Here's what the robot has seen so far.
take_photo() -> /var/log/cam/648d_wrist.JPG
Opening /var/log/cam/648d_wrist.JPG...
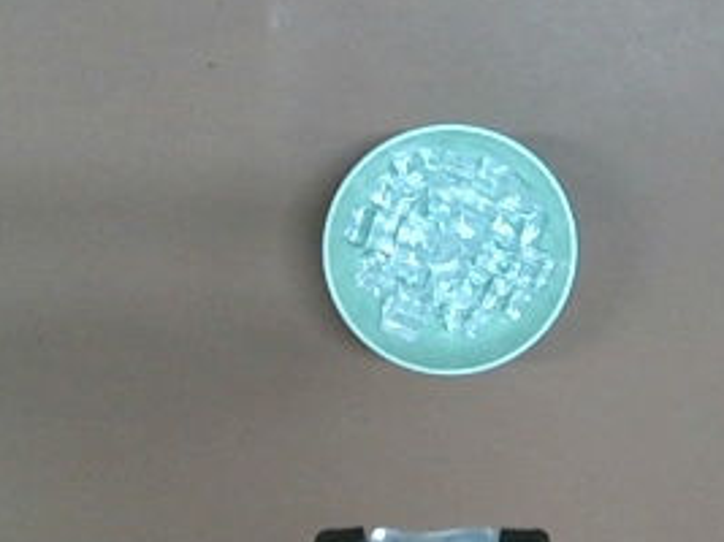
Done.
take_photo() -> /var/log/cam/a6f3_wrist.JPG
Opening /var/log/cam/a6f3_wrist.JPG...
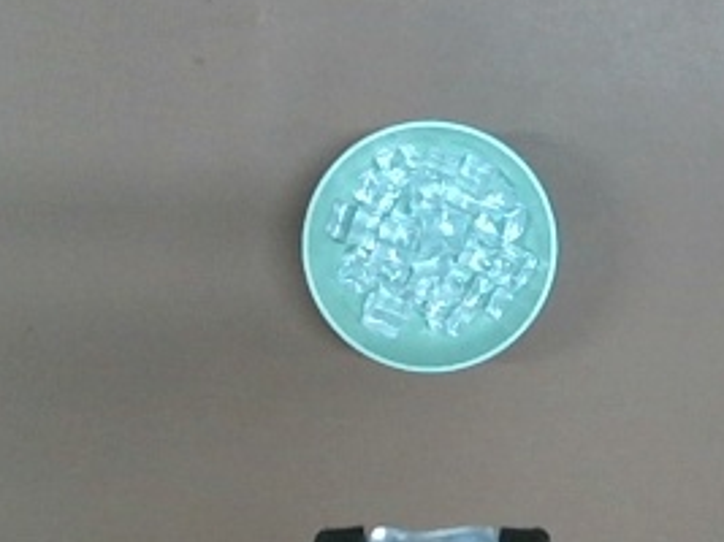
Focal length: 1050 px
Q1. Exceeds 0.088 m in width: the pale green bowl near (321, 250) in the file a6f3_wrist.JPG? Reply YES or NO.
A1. YES.

